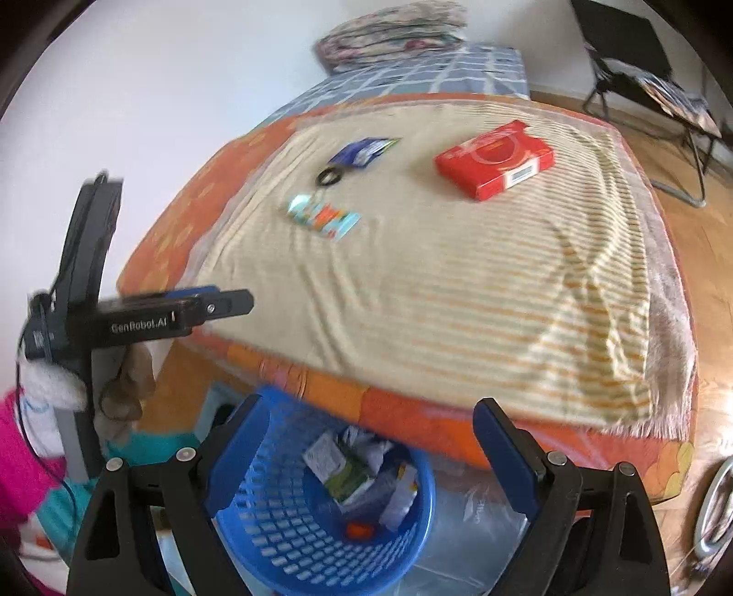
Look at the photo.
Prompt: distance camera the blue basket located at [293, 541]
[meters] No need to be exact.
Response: About 0.28 meters.

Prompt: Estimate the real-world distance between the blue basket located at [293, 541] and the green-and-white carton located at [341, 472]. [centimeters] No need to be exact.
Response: About 13 centimeters.

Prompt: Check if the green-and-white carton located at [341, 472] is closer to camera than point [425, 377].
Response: No.

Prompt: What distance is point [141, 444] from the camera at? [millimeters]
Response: About 319 millimeters.

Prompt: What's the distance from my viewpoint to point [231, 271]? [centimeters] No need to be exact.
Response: About 32 centimeters.

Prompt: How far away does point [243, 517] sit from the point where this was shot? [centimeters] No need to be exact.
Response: About 26 centimeters.

